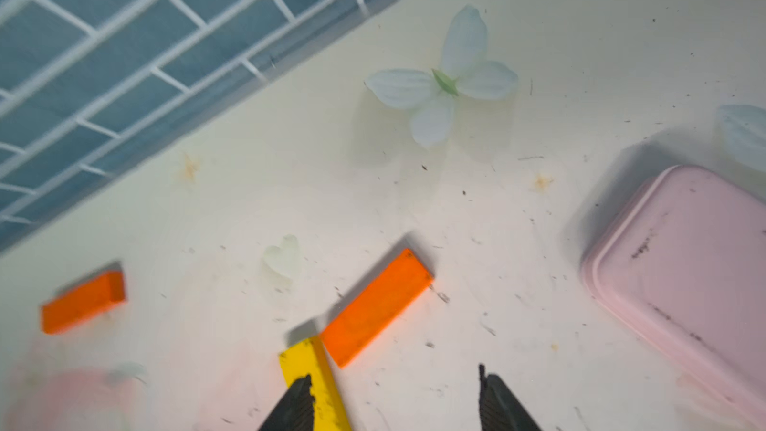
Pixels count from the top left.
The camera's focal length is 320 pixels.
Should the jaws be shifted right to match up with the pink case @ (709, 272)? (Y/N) Y
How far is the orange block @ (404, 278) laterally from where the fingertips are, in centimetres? 1.1 centimetres to the right
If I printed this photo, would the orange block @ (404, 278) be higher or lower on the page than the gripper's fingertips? higher
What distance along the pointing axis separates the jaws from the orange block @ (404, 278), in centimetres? 11.8 centimetres
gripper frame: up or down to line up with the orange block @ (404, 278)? down
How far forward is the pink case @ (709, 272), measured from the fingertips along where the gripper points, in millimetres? 74 millimetres
